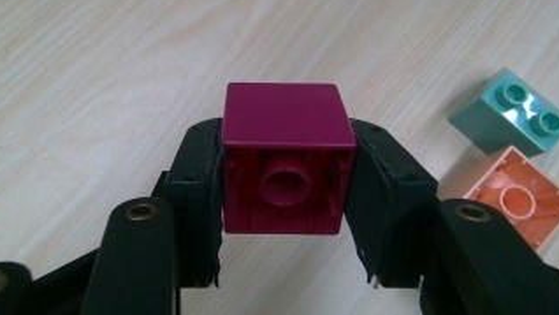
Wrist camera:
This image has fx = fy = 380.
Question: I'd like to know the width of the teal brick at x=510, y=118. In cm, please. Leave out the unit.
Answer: 3.1

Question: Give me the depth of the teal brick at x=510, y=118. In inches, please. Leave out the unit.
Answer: 5.8

